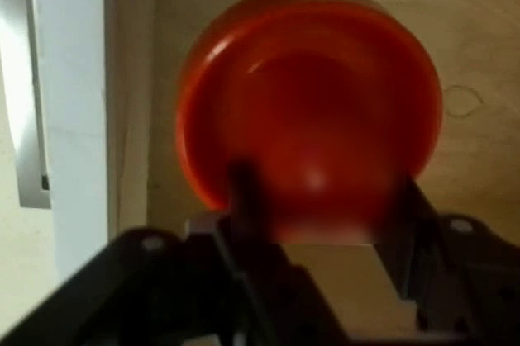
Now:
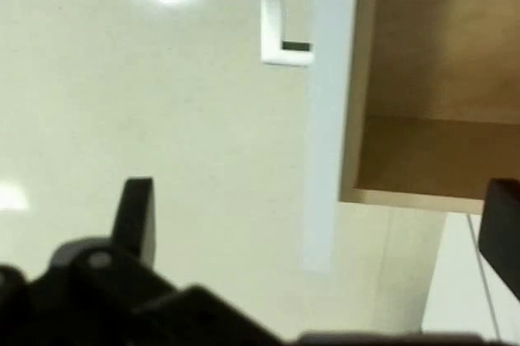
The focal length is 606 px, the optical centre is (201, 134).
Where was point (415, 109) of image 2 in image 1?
hidden
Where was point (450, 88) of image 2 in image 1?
hidden
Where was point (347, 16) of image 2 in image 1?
[98, 191]
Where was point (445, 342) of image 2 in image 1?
on the gripper
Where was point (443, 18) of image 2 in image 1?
hidden
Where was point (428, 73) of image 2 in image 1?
hidden
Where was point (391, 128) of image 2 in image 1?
hidden
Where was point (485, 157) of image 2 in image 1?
hidden
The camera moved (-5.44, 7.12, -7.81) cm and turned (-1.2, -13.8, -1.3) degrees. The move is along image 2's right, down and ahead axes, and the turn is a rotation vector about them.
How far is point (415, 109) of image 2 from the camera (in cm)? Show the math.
In image 1: hidden, so can't triangulate
Estimated depth ≈ 44.7 cm
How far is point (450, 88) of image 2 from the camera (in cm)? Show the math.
In image 1: hidden, so can't triangulate
Estimated depth ≈ 43.3 cm
